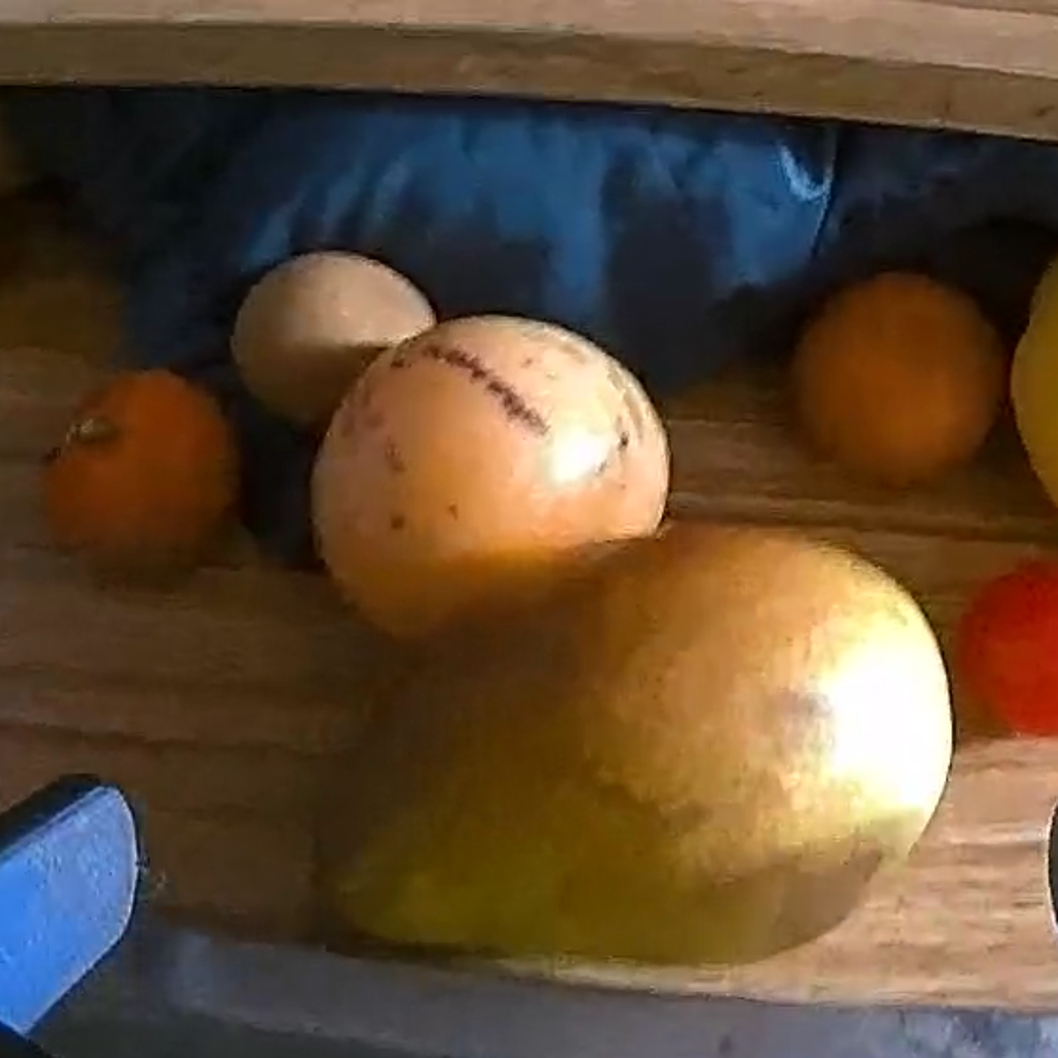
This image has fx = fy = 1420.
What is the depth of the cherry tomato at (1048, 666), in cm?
19.8
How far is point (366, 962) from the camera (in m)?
0.159
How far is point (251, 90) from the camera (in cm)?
20.3
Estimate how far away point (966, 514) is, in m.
0.216
